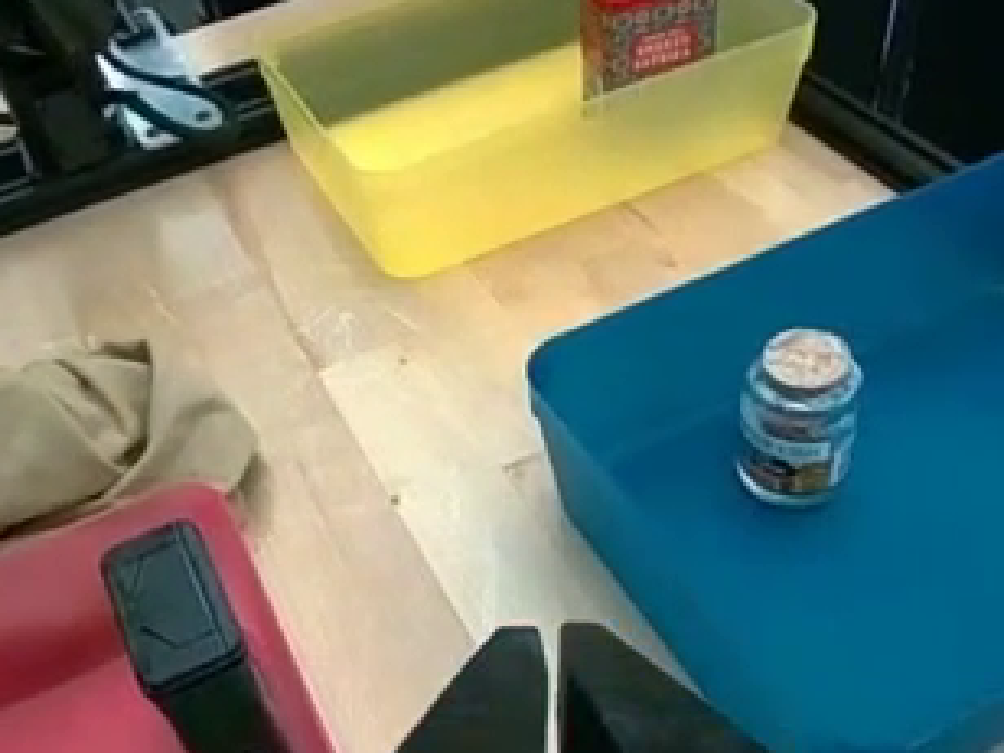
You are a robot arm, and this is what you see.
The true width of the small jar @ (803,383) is 3.9 centimeters.
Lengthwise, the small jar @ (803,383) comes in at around 6.4 centimeters.
